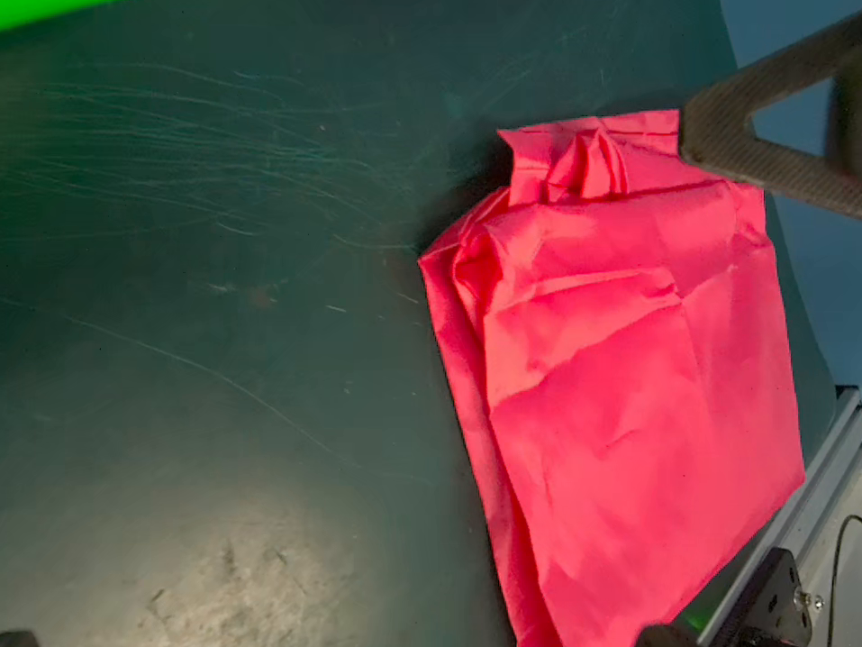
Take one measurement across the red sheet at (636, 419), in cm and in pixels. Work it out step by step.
Physical size ≈ 25.0 cm
Edge pixels: (566, 123), (681, 609)
Apparent size = √((681 − 566)² + (609 − 123)²) = 499 px
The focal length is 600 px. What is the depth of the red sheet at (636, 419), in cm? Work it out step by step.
Distance from the camera = focal length × physical size ÷ apparent size = 600 × 25.0 ÷ 499 = 30.1 cm
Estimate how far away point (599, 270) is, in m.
0.305
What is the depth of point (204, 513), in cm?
20.6
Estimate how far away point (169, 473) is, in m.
0.200
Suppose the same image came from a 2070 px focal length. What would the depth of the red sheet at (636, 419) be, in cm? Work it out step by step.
Distance from the camera = focal length × physical size ÷ apparent size = 2070 × 25.0 ÷ 499 = 103.7 cm
